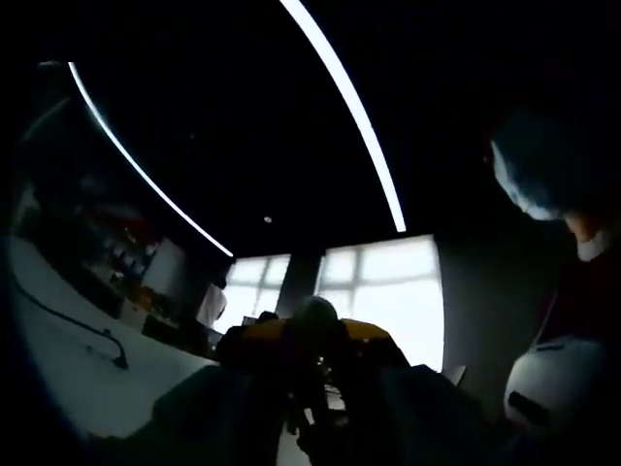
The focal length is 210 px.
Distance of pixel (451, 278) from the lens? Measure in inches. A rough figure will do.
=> about 86 in
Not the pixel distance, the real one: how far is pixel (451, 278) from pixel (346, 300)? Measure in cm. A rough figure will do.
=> about 152 cm
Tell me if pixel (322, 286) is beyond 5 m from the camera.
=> nope
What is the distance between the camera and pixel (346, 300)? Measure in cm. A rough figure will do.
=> about 284 cm
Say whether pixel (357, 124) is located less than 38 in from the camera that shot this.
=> nope
